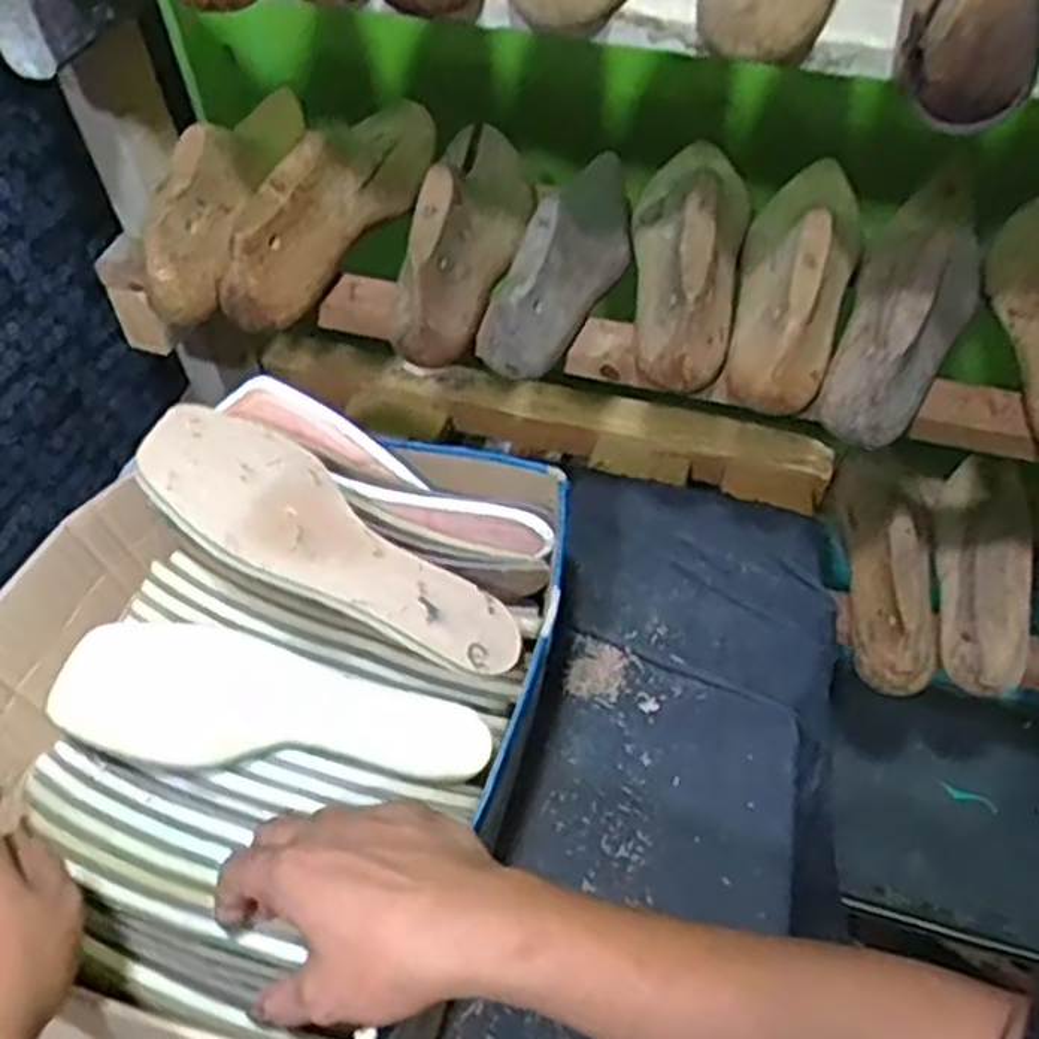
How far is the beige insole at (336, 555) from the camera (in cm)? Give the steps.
Edges: (147, 435), (515, 666)
Actual size ≈ 24.5 cm
Apparent size = √((515 - 147)² + (666 - 435)²) = 434 px
Focal length ≈ 940 px
Depth = focal length × actual size / apparent size = 940 × 24.5 / 434 = 53.1 cm
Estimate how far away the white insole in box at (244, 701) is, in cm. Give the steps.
Edges: (47, 698), (488, 726)
Actual size ≈ 25.6 cm
Apparent size = √((488 - 47)² + (726 - 698)²) = 442 px
Depth = focal length × actual size / apparent size = 940 × 25.6 / 442 = 54.4 cm
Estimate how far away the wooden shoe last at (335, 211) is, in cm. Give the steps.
Edges: (425, 107), (222, 312)
Actual size ≈ 20.1 cm
Apparent size = √((425 - 222)² + (312 - 107)²) = 289 px
Depth = focal length × actual size / apparent size = 940 × 20.1 / 289 = 65.4 cm
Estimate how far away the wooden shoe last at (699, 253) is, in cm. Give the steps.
Edges: (704, 141), (661, 390)
Actual size ≈ 16.4 cm
Apparent size = √((704 - 661)² + (390 - 141)²) = 253 px
Depth = focal length × actual size / apparent size = 940 × 16.4 / 253 = 60.9 cm
